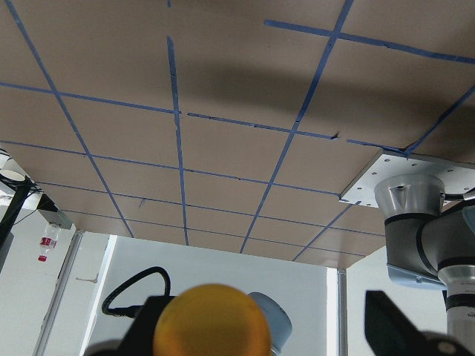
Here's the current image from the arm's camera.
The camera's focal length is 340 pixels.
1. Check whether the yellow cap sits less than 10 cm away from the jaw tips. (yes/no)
Yes.
